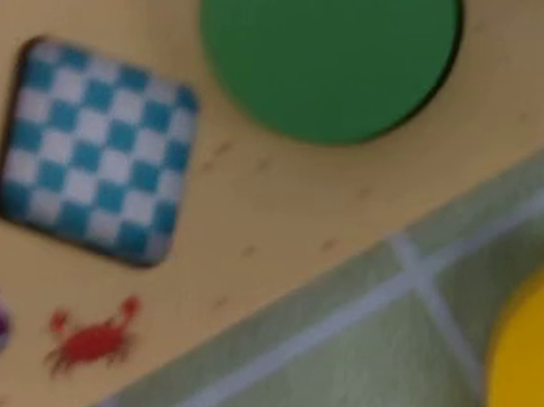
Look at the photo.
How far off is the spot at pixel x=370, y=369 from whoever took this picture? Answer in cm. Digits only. 16.3
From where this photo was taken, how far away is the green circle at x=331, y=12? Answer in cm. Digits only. 14.8
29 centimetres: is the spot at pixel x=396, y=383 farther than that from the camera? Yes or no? No.
